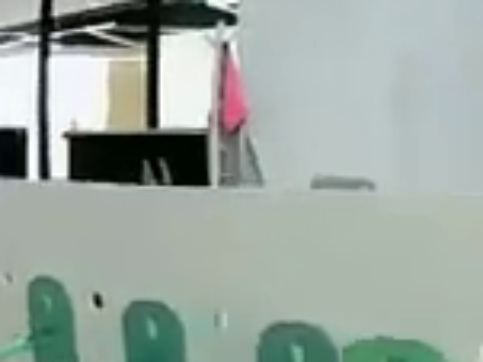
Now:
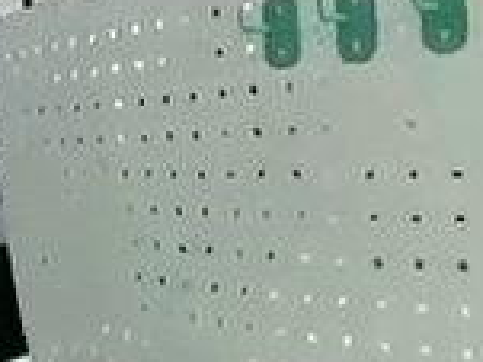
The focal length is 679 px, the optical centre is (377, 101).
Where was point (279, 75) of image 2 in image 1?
out of view
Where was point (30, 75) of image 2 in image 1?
out of view
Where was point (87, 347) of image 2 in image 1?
out of view
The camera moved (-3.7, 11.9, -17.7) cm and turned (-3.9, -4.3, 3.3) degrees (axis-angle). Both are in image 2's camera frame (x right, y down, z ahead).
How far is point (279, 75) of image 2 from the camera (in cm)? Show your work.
Same point in image 1: out of view, so can't triangulate
Estimated depth: about 40.4 cm
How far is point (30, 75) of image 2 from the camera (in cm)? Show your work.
Same point in image 1: out of view, so can't triangulate
Estimated depth: about 52.8 cm
